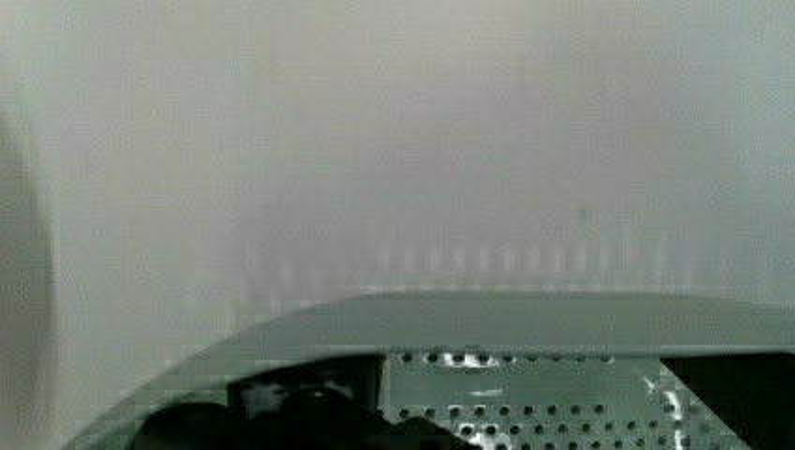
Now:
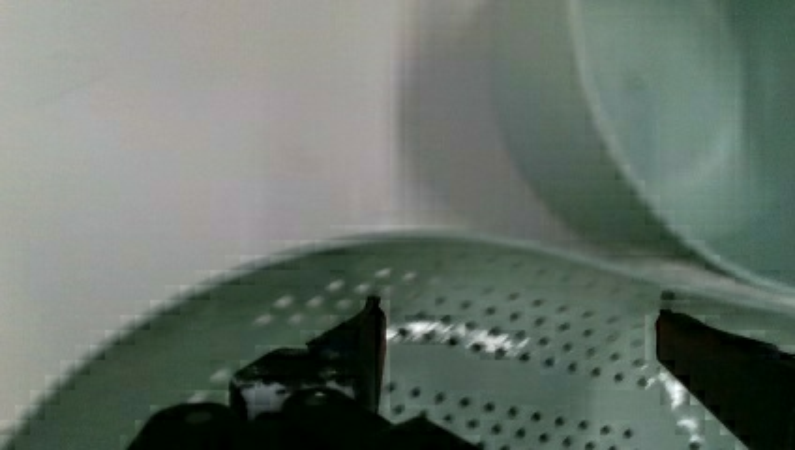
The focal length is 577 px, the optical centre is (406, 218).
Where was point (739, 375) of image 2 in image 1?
on the gripper
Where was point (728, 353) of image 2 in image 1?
moved
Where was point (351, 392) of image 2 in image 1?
on the gripper
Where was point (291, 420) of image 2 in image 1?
on the gripper
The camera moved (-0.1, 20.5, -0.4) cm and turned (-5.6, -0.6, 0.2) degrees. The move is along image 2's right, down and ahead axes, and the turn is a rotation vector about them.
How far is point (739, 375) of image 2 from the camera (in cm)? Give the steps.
Same point in image 1: it moves with the camera, so can't triangulate
Estimated depth ≈ 13.7 cm
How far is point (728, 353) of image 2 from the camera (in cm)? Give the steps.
Same point in image 1: it moved, so can't triangulate
Estimated depth ≈ 13.9 cm
